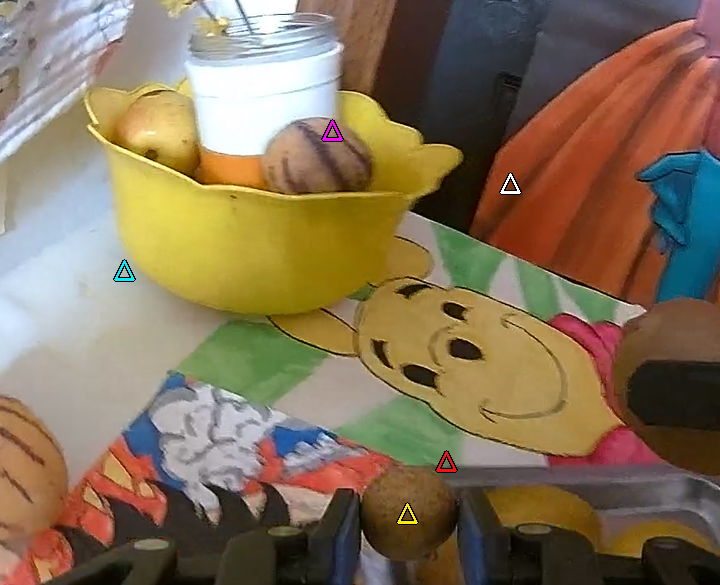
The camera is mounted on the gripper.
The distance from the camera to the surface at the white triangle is 68 centimetres.
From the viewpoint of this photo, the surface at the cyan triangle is 36 centimetres away.
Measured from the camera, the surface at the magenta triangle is 27 centimetres away.
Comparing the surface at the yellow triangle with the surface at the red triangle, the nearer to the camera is the surface at the yellow triangle.
